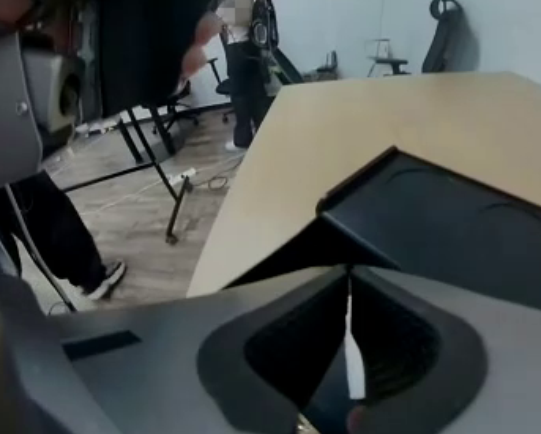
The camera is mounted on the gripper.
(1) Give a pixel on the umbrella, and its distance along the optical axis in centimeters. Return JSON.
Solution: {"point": null, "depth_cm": null}
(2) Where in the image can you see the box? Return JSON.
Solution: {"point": [462, 229]}
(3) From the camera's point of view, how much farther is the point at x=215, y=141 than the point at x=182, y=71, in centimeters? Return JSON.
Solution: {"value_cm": 233.6}
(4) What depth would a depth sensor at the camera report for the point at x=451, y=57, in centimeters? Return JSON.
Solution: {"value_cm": 97.3}
